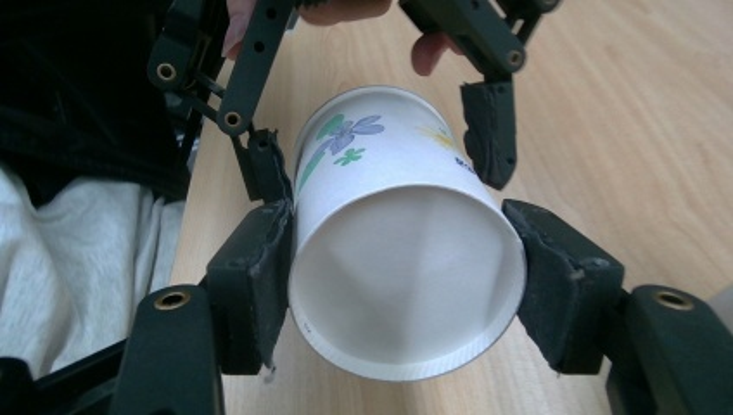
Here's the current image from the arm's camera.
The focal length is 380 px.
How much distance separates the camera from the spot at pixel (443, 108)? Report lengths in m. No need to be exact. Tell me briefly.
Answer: Depth: 0.29 m.
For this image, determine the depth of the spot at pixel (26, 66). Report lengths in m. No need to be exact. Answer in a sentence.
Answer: It's roughly 0.28 m from the lens.
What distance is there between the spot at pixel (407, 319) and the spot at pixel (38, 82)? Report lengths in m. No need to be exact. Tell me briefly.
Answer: Just about 0.35 m.
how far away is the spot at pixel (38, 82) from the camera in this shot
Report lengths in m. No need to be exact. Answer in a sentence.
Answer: The spot at pixel (38, 82) sits about 0.29 m away.
